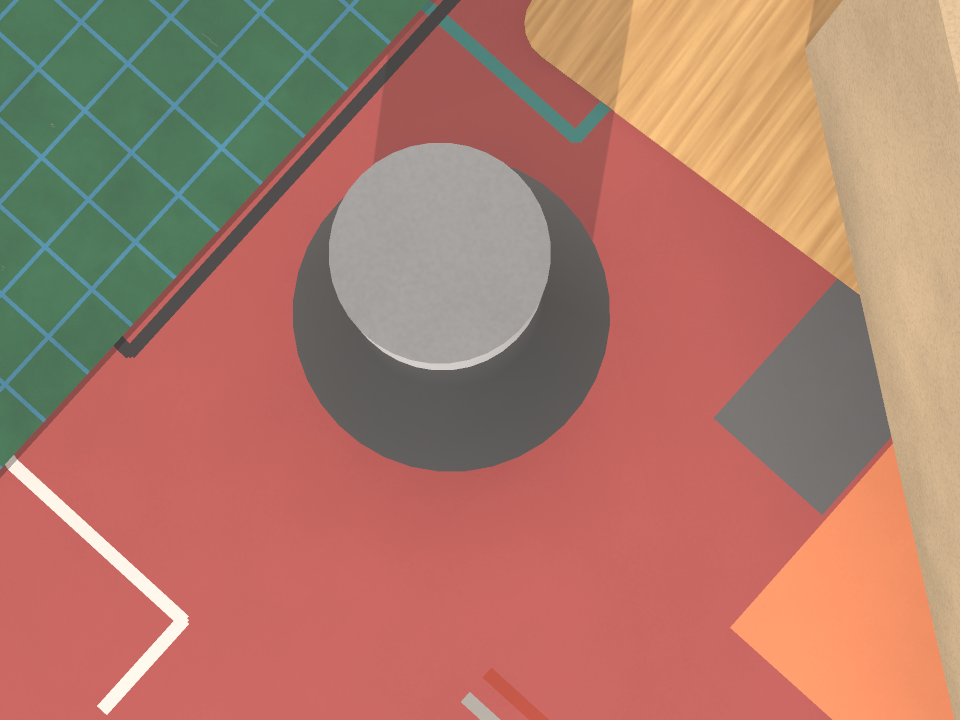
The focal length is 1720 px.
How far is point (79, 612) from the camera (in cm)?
45.8
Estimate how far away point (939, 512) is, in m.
0.427
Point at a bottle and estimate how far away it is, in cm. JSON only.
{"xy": [447, 305], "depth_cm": 23.1}
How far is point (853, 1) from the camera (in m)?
0.408
